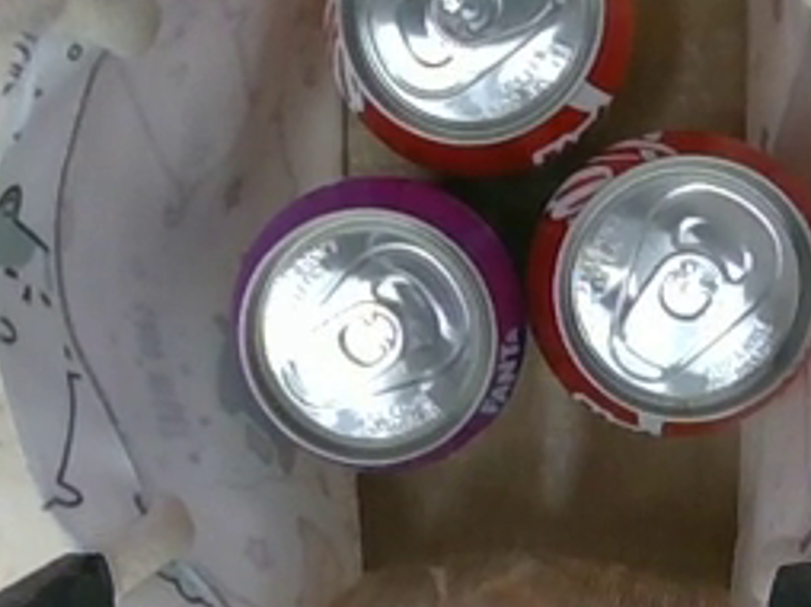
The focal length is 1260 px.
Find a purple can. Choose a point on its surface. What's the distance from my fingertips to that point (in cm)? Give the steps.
Where the fingertips would meet: at (444, 586), depth ≈ 14.9 cm
Purple can: at (381, 308), depth ≈ 26.1 cm
Forward = object depth − fingertip depth = 26.1 − 14.9 = 11.2 cm
Right of the fingertips ≈ -1.6 cm
Down from the fingertips ≈ -4.3 cm
Straight-line distance = √(forward² + right² + down²) = √(11.2² + (-1.6)² + (-4.3)²) = 12.1 cm
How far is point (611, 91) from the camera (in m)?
0.263
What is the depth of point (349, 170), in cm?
37.4
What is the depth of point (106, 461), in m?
0.261
